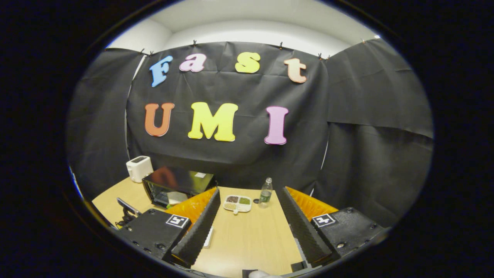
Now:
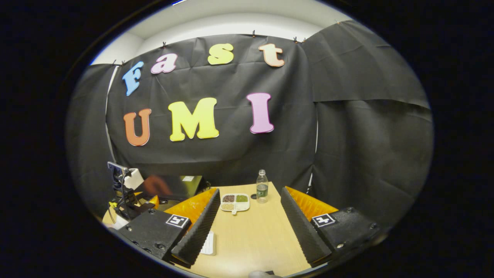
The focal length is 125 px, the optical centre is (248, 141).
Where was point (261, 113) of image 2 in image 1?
[277, 126]
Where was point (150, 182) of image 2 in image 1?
[159, 172]
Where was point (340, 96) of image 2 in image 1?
[353, 120]
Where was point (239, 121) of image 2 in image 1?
[255, 130]
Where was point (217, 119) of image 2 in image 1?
[235, 125]
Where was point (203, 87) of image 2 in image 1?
[227, 92]
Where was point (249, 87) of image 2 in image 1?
[269, 99]
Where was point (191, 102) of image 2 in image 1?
[213, 105]
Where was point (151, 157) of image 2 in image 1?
[166, 149]
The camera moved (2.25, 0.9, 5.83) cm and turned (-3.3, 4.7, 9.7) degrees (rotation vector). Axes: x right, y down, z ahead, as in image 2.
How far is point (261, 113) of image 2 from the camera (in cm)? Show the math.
In image 1: (277, 126)
Lens distortion: small
Without the rotation = (277, 126) rotated by (3.3, -4.7, -9.7) degrees = (263, 115)
Parallax in x = 263 − 261 = 2 px, too small to triangulate
Depth by eye ≈ 78.7 cm
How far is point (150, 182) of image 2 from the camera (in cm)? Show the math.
In image 1: (159, 172)
Lens distortion: too large to triangulate
Depth by eye ≈ 44.8 cm
